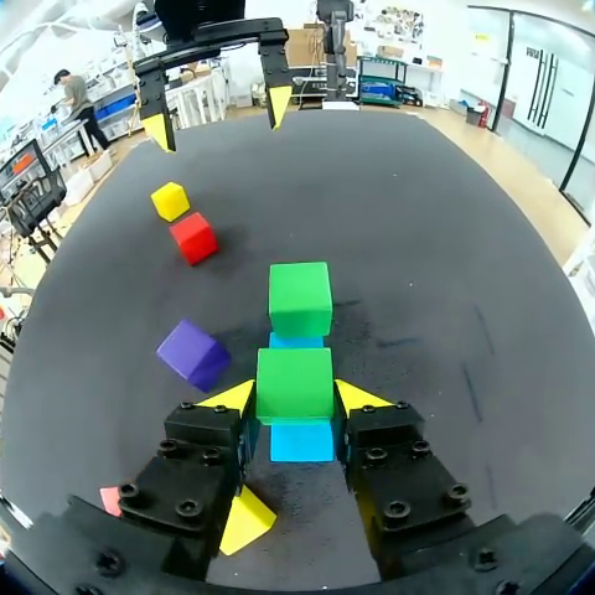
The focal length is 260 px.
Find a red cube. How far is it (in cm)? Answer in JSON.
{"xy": [195, 238], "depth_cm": 20.5}
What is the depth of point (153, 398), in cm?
14.9
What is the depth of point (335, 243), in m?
0.228
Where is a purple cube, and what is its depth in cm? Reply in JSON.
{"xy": [190, 352], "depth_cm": 13.9}
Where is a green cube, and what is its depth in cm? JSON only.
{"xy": [300, 294], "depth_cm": 12.6}
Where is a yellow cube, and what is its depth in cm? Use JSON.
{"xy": [170, 201], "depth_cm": 24.9}
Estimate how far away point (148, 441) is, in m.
0.130
